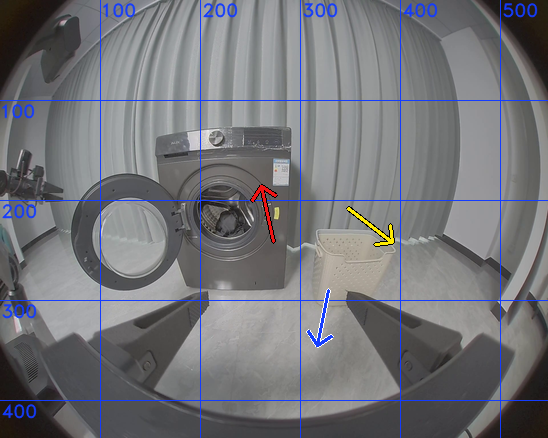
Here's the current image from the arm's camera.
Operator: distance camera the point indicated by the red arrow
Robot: Approximately 61.1 centimetres
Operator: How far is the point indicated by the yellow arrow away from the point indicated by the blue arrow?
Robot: Approximately 139.0 centimetres
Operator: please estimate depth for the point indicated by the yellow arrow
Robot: Approximately 131.9 centimetres
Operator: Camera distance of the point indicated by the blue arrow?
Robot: Approximately 50.7 centimetres
